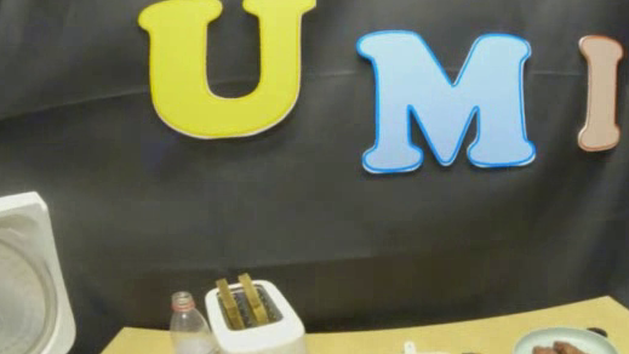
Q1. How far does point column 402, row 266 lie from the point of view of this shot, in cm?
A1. 78.4 cm.

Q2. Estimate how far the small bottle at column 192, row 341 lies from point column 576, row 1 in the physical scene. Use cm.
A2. 112.7 cm.

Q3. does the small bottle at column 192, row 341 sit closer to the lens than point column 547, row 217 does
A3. Yes.

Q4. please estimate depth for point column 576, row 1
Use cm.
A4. 67.6 cm.

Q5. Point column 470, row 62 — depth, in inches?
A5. 28.0 in.

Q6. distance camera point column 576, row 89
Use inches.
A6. 28.1 in.

